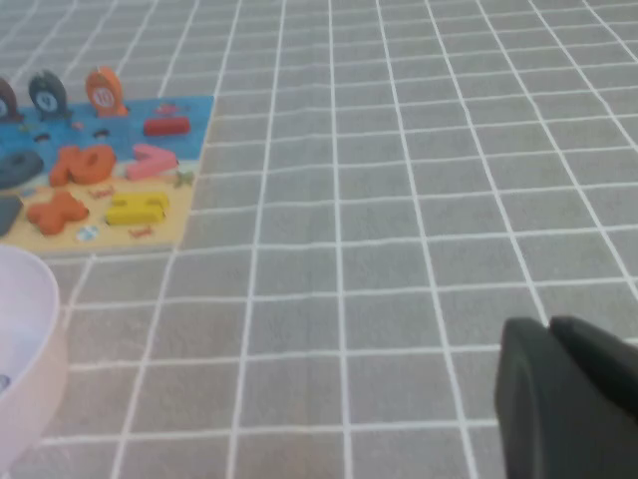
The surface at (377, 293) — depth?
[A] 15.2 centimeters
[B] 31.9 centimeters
B
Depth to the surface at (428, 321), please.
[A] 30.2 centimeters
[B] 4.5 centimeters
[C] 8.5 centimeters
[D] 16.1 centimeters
A
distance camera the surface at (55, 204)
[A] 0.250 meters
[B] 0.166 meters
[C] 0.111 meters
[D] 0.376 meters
D
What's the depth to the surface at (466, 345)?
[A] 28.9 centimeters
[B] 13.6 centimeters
A
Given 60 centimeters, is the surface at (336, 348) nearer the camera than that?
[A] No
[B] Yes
B
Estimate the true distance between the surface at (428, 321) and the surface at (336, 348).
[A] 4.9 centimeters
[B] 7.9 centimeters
A
